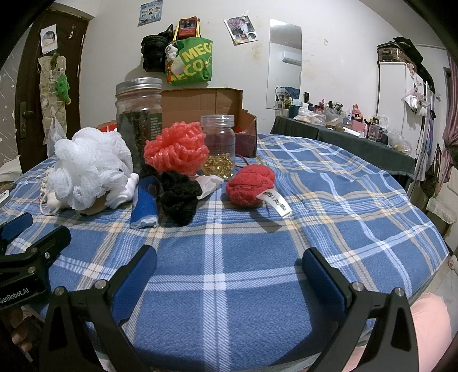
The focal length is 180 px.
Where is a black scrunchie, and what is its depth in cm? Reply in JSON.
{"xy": [179, 197], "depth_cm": 12.8}
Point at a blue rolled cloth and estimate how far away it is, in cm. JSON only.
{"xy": [144, 206], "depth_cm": 13.7}
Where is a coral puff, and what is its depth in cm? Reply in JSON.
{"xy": [176, 149], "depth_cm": 13.3}
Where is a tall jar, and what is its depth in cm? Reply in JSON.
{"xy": [138, 120], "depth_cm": 15.5}
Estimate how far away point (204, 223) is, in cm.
14.1
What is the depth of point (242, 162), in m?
0.273
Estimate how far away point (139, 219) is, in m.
0.127
